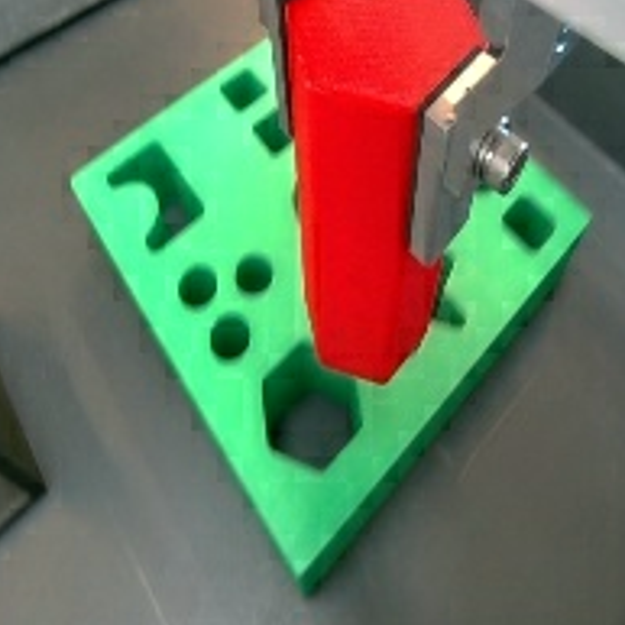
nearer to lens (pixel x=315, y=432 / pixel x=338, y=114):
Pixel x=338, y=114.
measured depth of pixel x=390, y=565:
27.2 cm.
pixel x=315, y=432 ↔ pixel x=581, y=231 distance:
18.3 cm.
